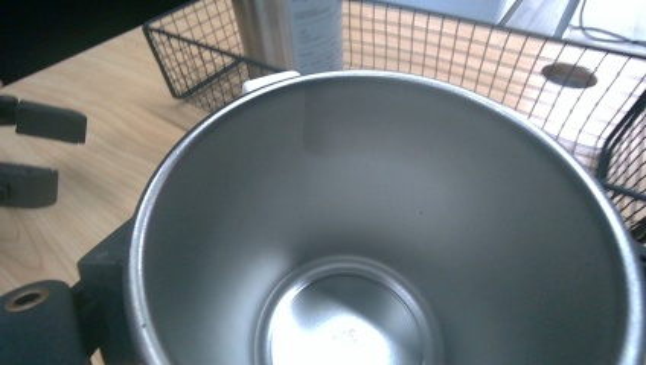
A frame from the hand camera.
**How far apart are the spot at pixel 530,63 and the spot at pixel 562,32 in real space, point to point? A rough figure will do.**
1570 mm

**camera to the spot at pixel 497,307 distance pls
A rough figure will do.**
92 mm

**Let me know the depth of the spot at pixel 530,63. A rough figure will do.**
357 mm

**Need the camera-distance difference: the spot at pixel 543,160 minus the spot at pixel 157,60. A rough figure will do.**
-228 mm

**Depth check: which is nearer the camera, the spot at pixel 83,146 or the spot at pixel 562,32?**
the spot at pixel 83,146

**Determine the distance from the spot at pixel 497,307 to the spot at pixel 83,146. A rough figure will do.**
358 mm

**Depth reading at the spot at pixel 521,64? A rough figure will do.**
356 mm

